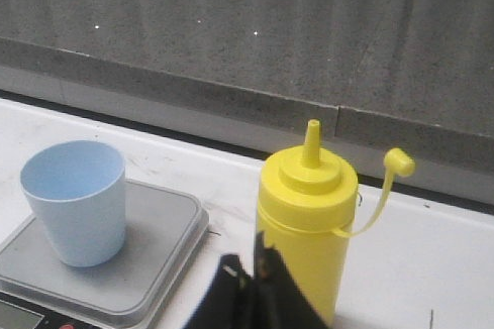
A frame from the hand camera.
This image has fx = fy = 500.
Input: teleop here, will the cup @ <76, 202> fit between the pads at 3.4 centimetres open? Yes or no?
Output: no
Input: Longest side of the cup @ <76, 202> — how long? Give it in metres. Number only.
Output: 0.099
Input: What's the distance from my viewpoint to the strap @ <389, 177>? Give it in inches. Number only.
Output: 9.5
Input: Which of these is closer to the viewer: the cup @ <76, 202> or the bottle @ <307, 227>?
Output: bottle
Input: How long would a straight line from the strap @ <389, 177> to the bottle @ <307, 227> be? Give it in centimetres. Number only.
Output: 7.3
